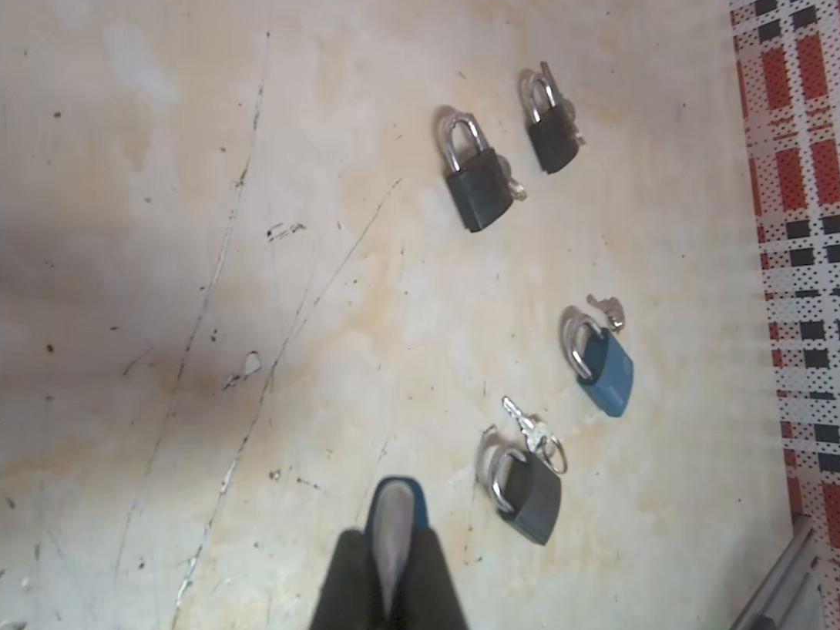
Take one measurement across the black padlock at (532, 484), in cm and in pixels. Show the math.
True size ~ 3.3 cm
Edges: (504, 518), (549, 466)
Size in pixels = sqrt((549 - 504)**2 + (518 - 466)**2) = 69 px
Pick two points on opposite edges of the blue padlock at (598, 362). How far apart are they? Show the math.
True size ~ 6.2 cm
Edges: (566, 320), (628, 401)
Size in pixels = sqrt((628 - 566)**2 + (401 - 320)**2) = 102 px
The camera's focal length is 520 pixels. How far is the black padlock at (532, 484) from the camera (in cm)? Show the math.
Depth = focal length * true size / size in pixels = 520 * 3.3 / 69 = 24.9 cm
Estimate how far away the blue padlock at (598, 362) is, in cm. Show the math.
Depth = focal length * true size / size in pixels = 520 * 6.2 / 102 = 31.6 cm
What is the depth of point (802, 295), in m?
0.605
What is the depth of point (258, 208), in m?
0.179
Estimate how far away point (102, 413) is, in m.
0.142
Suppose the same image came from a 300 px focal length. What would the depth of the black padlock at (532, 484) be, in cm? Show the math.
Depth = focal length * true size / size in pixels = 300 * 3.3 / 69 = 14.3 cm
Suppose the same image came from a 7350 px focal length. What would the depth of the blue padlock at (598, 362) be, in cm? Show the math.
Depth = focal length * true size / size in pixels = 7350 * 6.2 / 102 = 446.8 cm
